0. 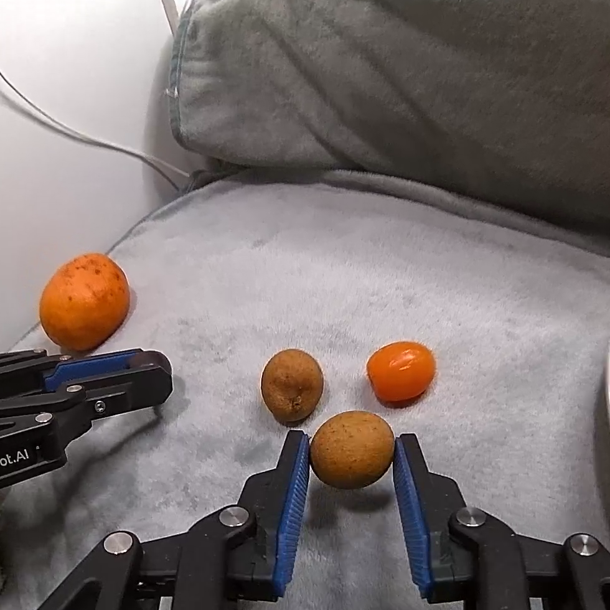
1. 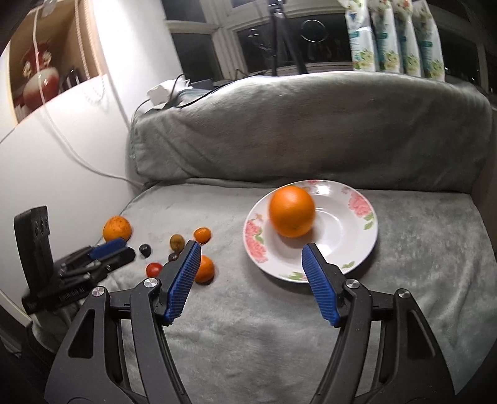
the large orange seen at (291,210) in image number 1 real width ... 59 millimetres
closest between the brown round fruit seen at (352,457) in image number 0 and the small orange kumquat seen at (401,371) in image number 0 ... the brown round fruit
